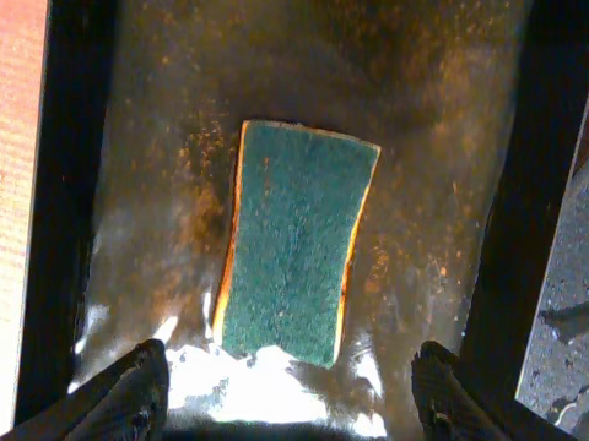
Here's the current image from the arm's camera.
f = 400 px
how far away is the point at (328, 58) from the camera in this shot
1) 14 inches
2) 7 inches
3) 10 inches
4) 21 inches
2

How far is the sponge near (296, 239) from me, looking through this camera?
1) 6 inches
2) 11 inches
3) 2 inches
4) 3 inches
1

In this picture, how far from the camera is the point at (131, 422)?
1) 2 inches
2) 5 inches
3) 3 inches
3

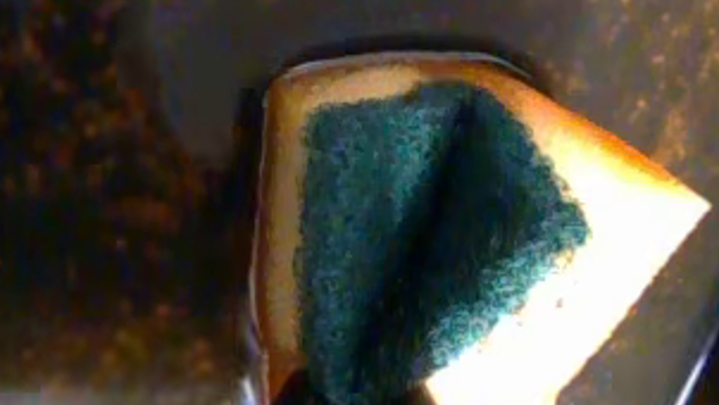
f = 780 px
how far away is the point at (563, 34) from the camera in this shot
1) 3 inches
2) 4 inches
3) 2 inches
2

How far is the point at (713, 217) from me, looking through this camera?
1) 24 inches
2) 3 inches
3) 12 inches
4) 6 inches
4

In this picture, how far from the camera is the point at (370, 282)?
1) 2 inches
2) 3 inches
2

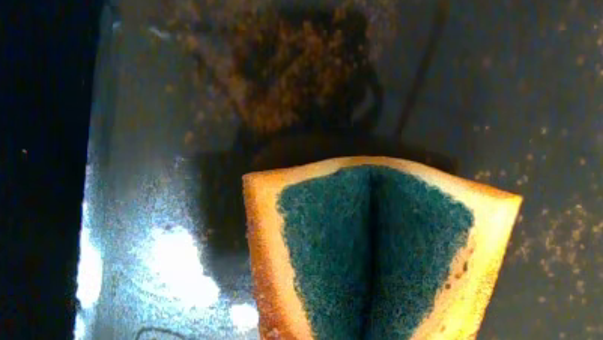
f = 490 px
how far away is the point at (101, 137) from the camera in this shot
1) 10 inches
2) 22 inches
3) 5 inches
3

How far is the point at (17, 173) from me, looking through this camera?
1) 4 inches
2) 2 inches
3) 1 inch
1

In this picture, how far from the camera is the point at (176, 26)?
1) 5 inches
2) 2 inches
1

